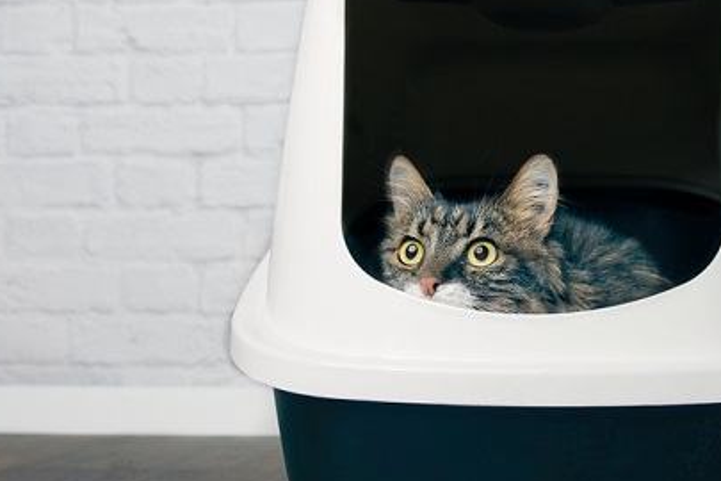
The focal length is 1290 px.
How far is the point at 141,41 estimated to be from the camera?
1.90m

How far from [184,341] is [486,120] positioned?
885mm

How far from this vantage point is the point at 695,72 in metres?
1.12

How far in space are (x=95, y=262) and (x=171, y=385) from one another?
0.22m

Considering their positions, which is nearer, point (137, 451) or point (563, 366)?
point (563, 366)

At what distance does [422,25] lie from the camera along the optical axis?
3.81 feet

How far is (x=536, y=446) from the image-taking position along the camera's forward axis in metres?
1.02

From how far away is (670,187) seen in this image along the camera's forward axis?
112 cm

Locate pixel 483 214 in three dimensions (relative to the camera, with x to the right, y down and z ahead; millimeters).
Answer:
(108, -23, 1128)

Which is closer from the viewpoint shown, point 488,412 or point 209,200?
point 488,412

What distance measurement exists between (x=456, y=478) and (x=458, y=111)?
329 millimetres

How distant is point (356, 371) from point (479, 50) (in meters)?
0.33

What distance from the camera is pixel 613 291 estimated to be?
3.70ft

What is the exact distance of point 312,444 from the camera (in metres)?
1.07

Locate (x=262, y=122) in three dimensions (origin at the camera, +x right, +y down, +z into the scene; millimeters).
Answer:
(-144, -174, 1889)

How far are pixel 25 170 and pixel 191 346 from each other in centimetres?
36

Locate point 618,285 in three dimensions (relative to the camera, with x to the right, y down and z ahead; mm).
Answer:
(226, 40, 1132)

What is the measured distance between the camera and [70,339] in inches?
76.0

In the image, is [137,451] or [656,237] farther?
[137,451]

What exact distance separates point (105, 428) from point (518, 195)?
3.31 feet

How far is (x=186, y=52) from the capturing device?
1.89m
